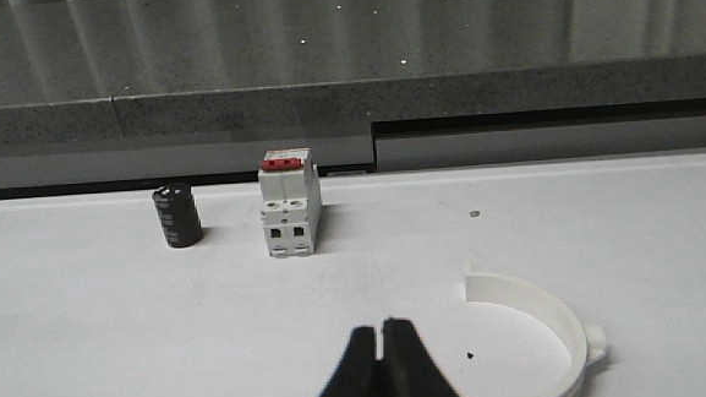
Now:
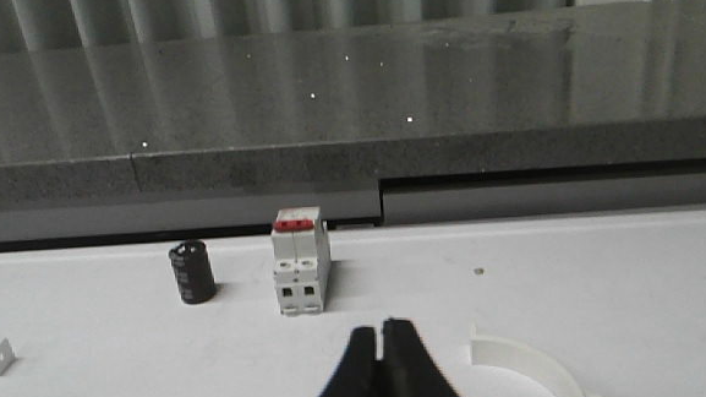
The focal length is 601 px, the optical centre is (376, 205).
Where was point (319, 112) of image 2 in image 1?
[310, 56]
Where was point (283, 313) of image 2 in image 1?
[272, 254]
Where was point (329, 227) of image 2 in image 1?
[320, 172]
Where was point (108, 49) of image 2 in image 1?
[92, 3]
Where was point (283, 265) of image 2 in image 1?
[271, 205]
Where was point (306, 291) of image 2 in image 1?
[295, 231]
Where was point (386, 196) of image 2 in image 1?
[378, 141]
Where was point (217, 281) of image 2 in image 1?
[204, 225]
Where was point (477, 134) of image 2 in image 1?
[474, 73]
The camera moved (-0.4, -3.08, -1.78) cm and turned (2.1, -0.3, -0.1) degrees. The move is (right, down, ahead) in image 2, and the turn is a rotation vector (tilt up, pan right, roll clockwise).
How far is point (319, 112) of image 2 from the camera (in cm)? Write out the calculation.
In image 1: (310, 56)
Lens distortion: small
Corrected for the turn = (310, 56) rotated by (-2.1, 0.3, 0.1) degrees = (314, 79)
Shift in y = 79 − 112 = -33 px
Pixels from centre = 79 − 205 = -126 px
Depth = (focal length × move down − pixels from centre × move ahead) ÷ shift = (601 × (-3.08) − (-126) × (-1.78)) ÷ (-33) = (-1851.08 − 224.28) ÷ (-33) = -2075.36 ÷ (-33) = 62.9 cm
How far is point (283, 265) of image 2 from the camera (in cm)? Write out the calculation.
In image 1: (271, 205)
Lens distortion: small
Corrected for the turn = (271, 205) rotated by (-2.1, 0.3, 0.1) degrees = (274, 227)
Shift in y = 227 − 265 = -38 px
Pixels from centre = 227 − 205 = 22 px
Depth = (focal length × move down − pixels from centre × move ahead) ÷ shift = (601 × (-3.08) − 22 × (-1.78)) ÷ (-38) = (-1851.08 − (-39.16)) ÷ (-38) = -1811.92 ÷ (-38) = 47.7 cm
